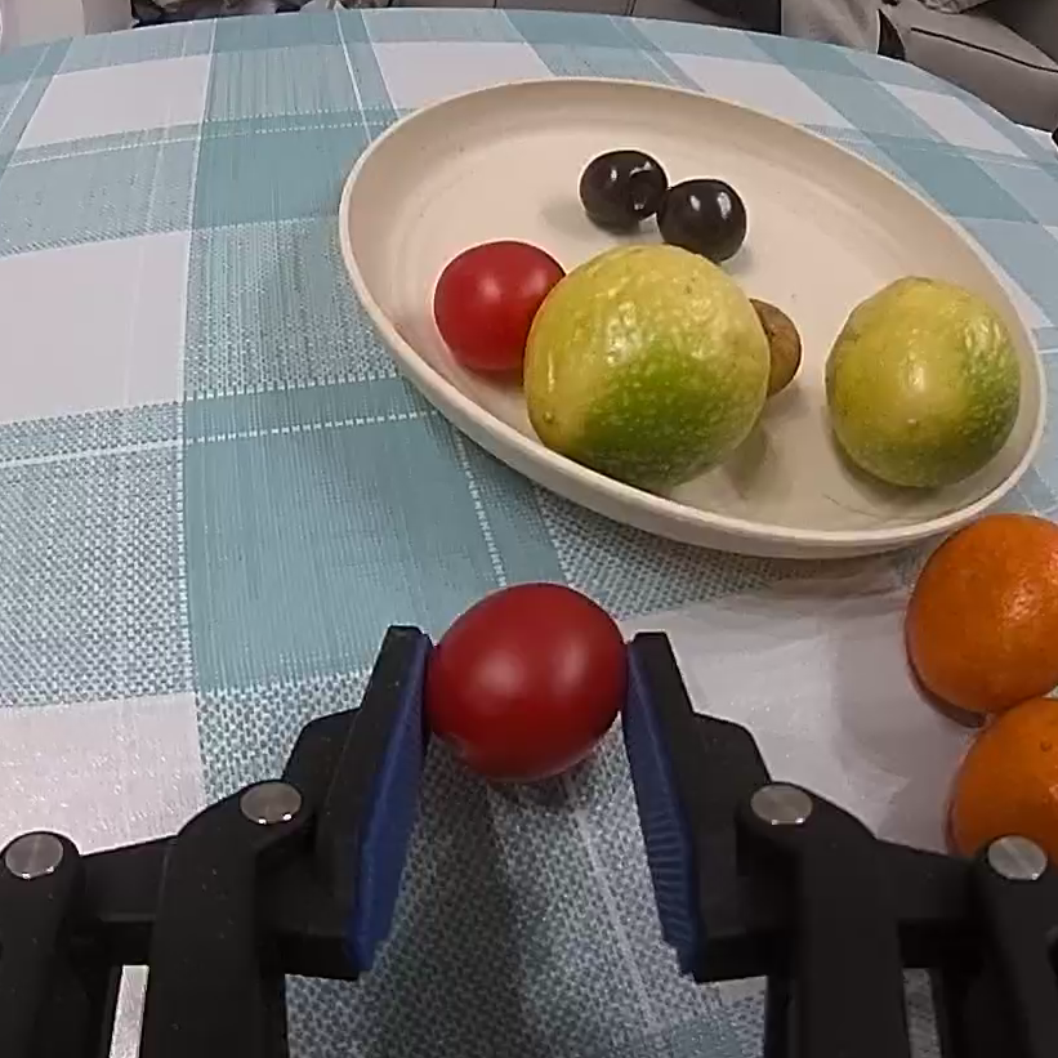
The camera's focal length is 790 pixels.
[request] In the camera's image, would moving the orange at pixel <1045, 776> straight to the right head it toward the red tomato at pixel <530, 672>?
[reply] no
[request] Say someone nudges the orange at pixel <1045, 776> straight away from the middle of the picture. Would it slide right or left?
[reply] right
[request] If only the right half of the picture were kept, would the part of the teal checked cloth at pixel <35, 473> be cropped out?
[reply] yes
